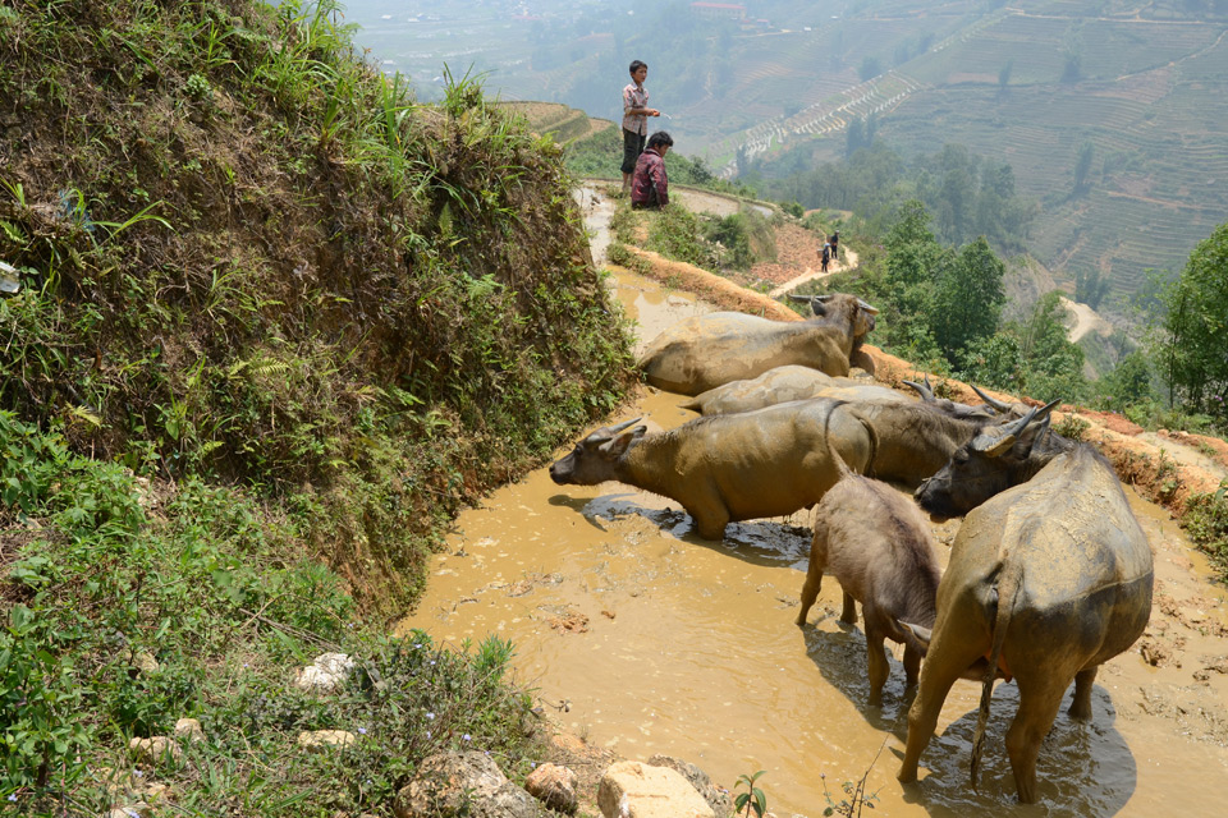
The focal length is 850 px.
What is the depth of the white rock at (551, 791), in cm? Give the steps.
Opposite edges: (524, 786), (577, 785)
True size: about 22.9 cm
Size in pixels = sqrt((577 - 524)^2 + (786 - 785)^2) = 53 px
Distance from the camera = focal length * true size / size in pixels = 850 * 22.9 / 53 = 367.3 cm
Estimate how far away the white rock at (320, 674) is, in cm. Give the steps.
Opposite edges: (304, 690), (347, 655)
True size: about 25.9 cm
Size in pixels = sqrt((347 - 304)^2 + (690 - 655)^2) = 55 px
Distance from the camera = focal length * true size / size in pixels = 850 * 25.9 / 55 = 400.3 cm
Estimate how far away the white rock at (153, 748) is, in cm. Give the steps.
Opposite edges: (129, 747), (181, 751)
True size: about 20.0 cm
Size in pixels = sqrt((181 - 129)^2 + (751 - 747)^2) = 52 px
Distance from the camera = focal length * true size / size in pixels = 850 * 20.0 / 52 = 326.9 cm
